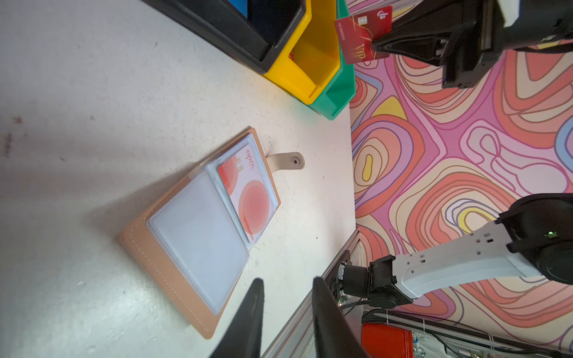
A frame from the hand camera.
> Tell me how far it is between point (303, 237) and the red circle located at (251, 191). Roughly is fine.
7 inches
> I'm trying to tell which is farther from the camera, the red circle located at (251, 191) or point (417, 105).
point (417, 105)
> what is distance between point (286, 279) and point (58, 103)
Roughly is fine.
11 inches
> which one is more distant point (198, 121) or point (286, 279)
point (286, 279)
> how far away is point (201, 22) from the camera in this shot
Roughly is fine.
6 inches
